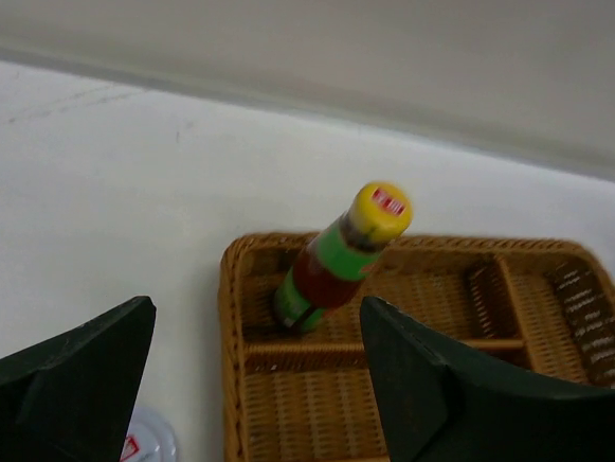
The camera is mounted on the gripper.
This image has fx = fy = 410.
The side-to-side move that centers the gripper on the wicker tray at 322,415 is 5.2 centimetres to the right.
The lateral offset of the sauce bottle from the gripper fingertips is 4.6 centimetres to the right.
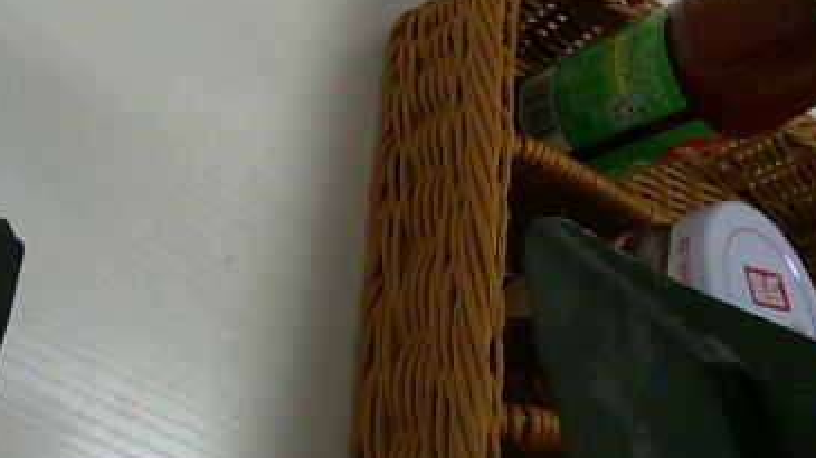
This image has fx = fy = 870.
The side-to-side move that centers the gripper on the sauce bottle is 14.2 centimetres to the right.
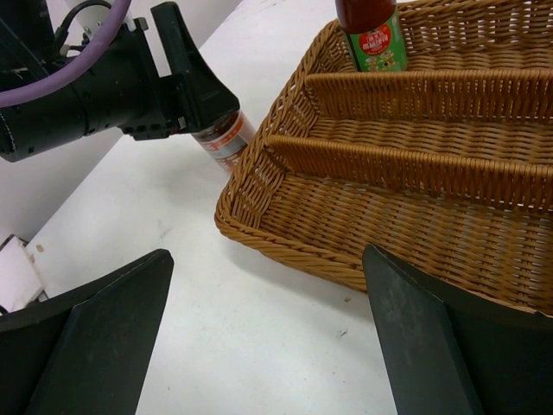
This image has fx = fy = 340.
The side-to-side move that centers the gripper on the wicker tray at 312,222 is 3.8 centimetres to the right.
